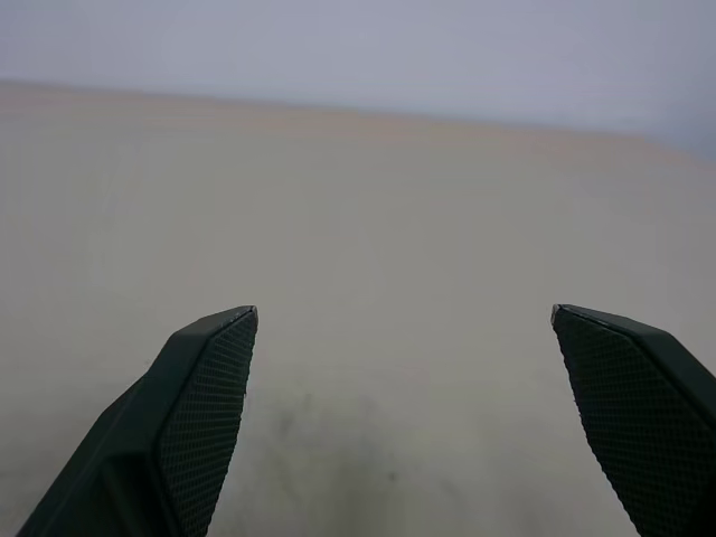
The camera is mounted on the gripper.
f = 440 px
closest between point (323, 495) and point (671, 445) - Point (671, 445)
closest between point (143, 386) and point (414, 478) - Point (143, 386)
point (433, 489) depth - 5.8 inches
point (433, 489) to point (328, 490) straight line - 1.4 inches
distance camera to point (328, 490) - 5.7 inches
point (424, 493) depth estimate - 5.7 inches
